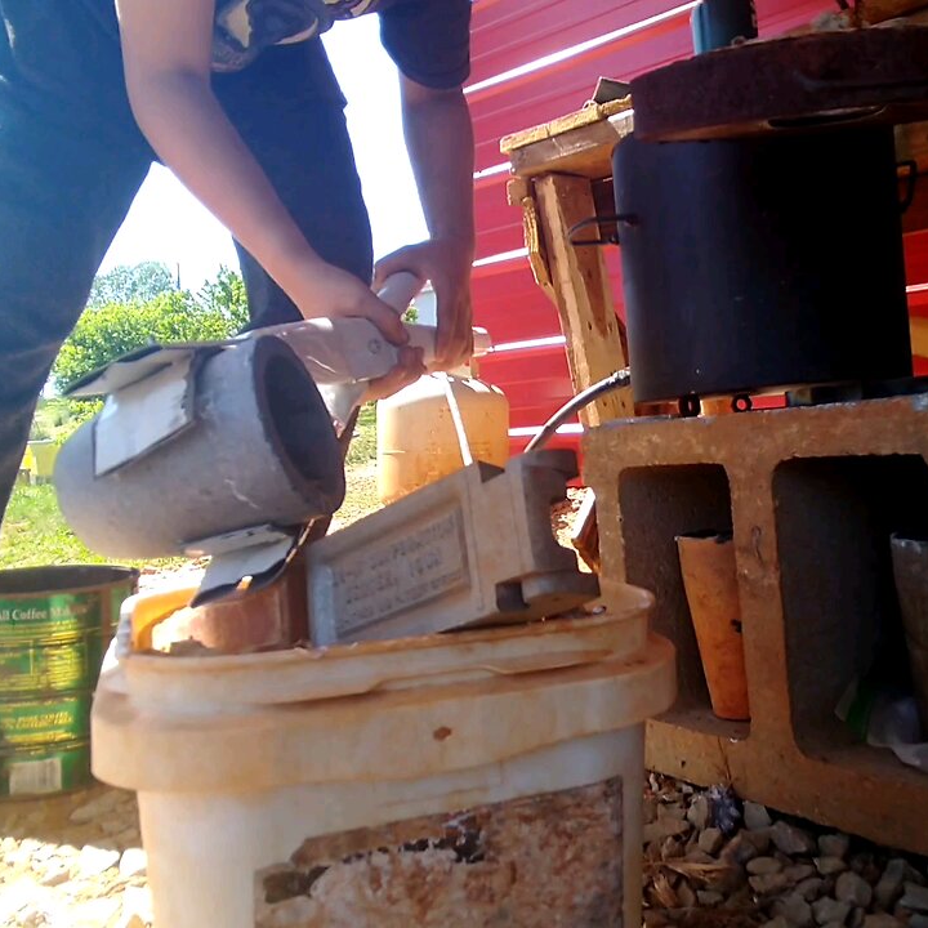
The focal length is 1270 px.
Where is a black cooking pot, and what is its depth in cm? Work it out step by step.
Location: (762, 263)
Opposite edges: (624, 273), (901, 253)
Span in the image = sqrt((901 - 624)^2 + (273 - 253)^2) = 278 px
True span: about 18.5 cm
Distance from the camera = focal length * true span / span in the image = 1270 * 18.5 / 278 = 84.5 cm
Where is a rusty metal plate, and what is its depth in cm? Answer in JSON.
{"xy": [841, 80], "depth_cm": 72.1}
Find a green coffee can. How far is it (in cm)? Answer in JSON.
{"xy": [26, 674], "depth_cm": 89.4}
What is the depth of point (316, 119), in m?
0.971
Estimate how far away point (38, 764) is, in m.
0.896
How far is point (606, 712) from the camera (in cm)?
52.9
